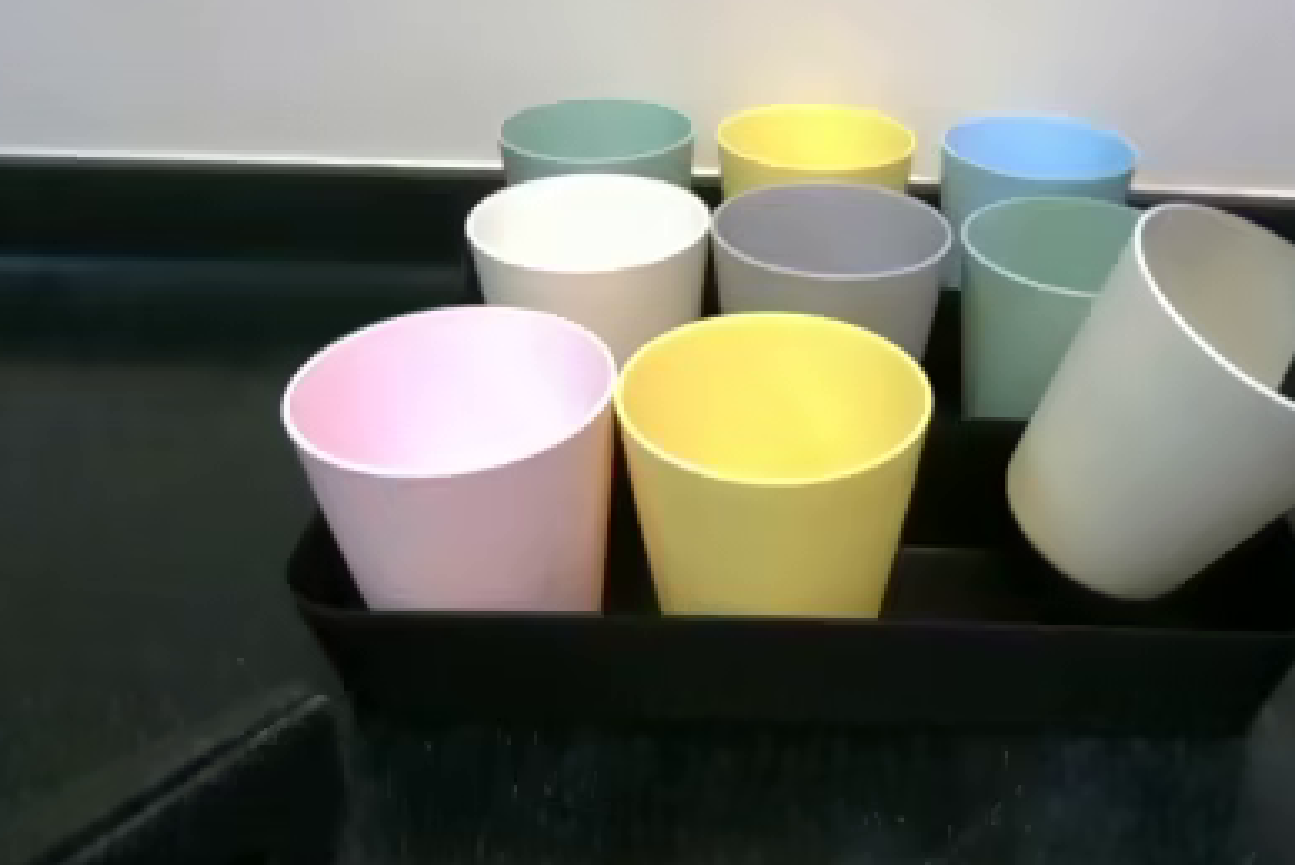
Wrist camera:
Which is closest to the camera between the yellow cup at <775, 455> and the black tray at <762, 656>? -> The black tray
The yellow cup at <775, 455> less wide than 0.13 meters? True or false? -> True
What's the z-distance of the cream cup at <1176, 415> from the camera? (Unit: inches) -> 9.4 inches
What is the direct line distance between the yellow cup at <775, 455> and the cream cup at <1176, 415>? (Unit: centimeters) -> 11.0 centimeters
